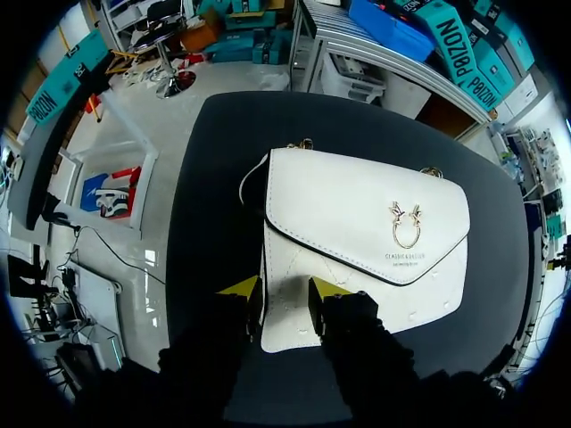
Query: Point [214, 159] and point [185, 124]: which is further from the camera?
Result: That's point [185, 124].
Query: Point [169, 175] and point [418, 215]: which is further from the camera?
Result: That's point [169, 175].
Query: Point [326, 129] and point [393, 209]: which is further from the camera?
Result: That's point [326, 129].
